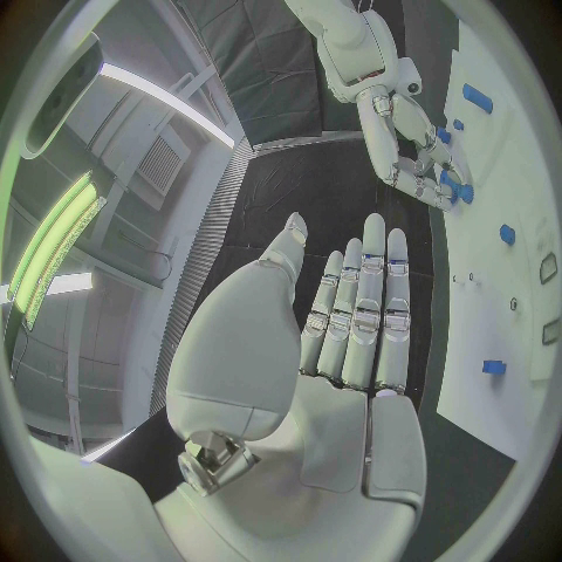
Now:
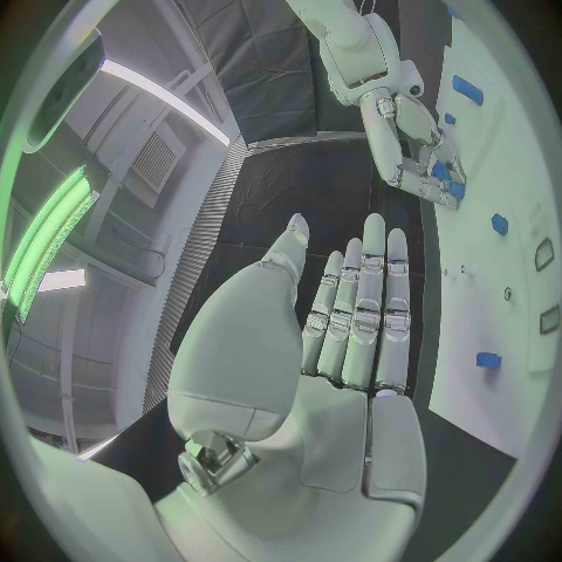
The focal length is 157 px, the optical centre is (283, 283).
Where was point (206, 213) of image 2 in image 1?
[212, 215]
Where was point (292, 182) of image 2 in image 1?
[297, 183]
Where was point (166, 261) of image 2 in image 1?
[173, 263]
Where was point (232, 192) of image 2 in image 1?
[238, 194]
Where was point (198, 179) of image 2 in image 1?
[203, 182]
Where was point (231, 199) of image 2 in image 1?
[237, 201]
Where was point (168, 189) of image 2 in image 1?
[173, 191]
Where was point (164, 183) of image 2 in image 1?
[170, 186]
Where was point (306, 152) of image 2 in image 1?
[311, 153]
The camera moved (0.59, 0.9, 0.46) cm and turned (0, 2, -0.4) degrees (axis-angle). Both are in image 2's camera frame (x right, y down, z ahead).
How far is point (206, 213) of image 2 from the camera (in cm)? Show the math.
In image 1: (212, 215)
Lens distortion: too large to triangulate
Depth by eye ~ 130.6 cm
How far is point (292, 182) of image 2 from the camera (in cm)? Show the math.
In image 1: (297, 183)
Lens distortion: too large to triangulate
Depth by eye ~ 97.1 cm
